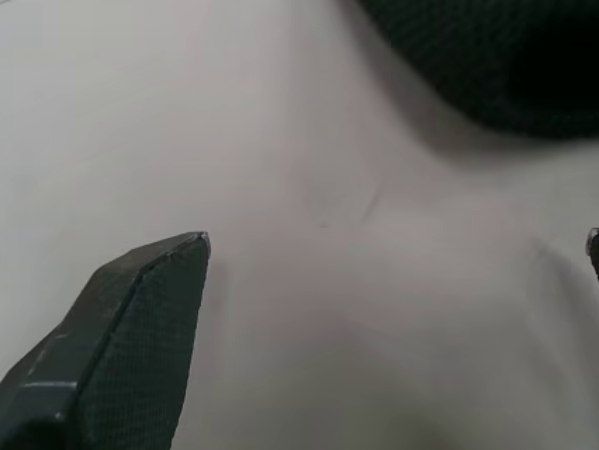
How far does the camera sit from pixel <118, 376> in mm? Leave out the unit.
67

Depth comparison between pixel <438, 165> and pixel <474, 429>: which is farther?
pixel <438, 165>

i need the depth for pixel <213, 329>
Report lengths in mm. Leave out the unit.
108

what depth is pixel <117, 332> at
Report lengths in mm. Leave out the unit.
67

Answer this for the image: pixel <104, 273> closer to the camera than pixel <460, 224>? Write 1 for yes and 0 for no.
1

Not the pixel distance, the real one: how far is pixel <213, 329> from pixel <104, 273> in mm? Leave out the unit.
34

